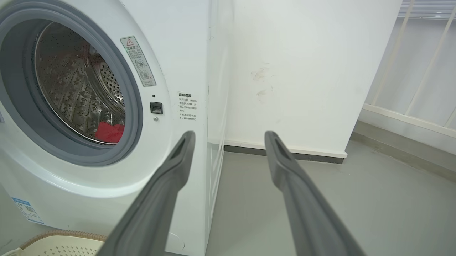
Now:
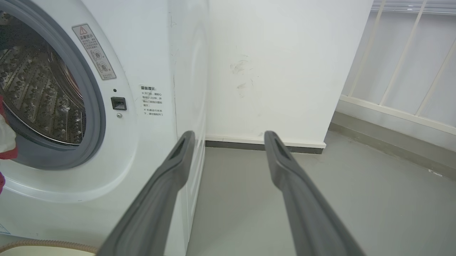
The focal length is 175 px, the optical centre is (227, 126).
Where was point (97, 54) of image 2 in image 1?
[141, 64]
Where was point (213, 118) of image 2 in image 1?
[232, 123]
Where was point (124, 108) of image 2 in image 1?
[161, 113]
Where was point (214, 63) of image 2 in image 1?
[236, 70]
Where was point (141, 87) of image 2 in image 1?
[179, 94]
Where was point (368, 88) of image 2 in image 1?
[393, 97]
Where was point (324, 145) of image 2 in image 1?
[345, 155]
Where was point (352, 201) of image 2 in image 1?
[374, 214]
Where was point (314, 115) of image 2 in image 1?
[335, 123]
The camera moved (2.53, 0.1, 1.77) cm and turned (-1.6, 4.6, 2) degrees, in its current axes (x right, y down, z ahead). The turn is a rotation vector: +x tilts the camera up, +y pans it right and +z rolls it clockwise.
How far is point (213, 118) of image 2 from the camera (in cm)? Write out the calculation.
Same point in image 1: (232, 123)
Lens distortion: small
Without the rotation = (232, 123) rotated by (1.6, -4.6, -2) degrees = (218, 118)
Disparity in x = 218 − 213 = 5 px, too small to triangulate
Depth by eye ≈ 96.9 cm
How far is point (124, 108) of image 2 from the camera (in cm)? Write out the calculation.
Same point in image 1: (161, 113)
Lens distortion: small
Without the rotation = (161, 113) rotated by (1.6, -4.6, -2) degrees = (144, 110)
Disparity in x = 144 − 124 = 20 px
Pixels from centre = 144 − 227 = -83 px
Depth = (focal length × move right − pixels from centre × move ahead) ÷ disparity = (175 × 2.53 − (-83) × 1.77) ÷ 20 = (442.75 − (-146.91)) ÷ 20 = 589.66 ÷ 20 = 29.5 cm
